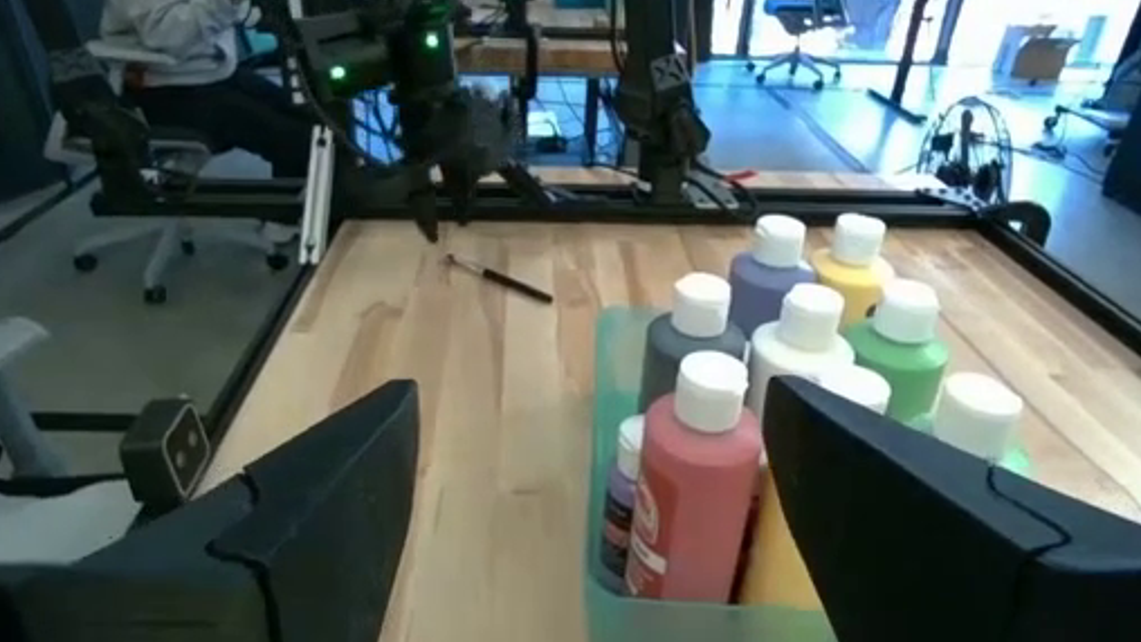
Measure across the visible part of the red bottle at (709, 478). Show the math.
Real size ≈ 4.7 cm
Edges: (640, 470), (756, 484)
Size in pixels = √((756 - 640)² + (484 - 470)²) = 117 px
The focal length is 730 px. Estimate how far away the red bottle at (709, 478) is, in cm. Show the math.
Distance = focal length · real size / size in pixels = 730 · 4.7 / 117 = 29.3 cm
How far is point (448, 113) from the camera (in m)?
0.626
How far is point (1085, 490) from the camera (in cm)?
46.8
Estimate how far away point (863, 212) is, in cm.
84.0
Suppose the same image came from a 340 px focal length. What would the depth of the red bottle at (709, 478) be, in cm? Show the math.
Distance = focal length · real size / size in pixels = 340 · 4.7 / 117 = 13.7 cm
